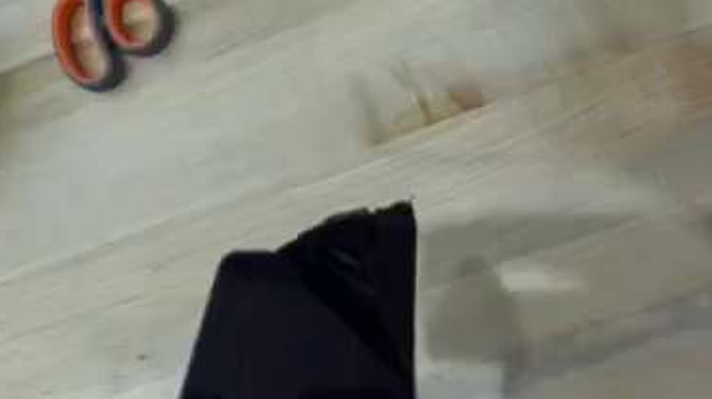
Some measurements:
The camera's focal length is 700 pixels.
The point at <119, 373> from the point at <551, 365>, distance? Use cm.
Approximately 26.0 cm
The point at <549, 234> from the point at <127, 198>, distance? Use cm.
Approximately 26.4 cm
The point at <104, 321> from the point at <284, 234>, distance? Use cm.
Approximately 12.7 cm
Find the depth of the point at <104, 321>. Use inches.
Approximately 17.8 in
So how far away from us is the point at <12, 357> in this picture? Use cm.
Approximately 46.6 cm
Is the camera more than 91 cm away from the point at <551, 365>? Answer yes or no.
No
